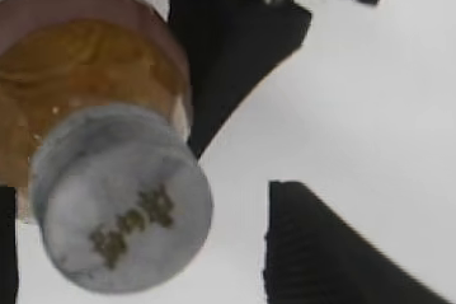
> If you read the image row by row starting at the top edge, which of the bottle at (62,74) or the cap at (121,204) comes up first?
the bottle
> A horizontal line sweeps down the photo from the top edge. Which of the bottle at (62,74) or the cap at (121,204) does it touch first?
the bottle
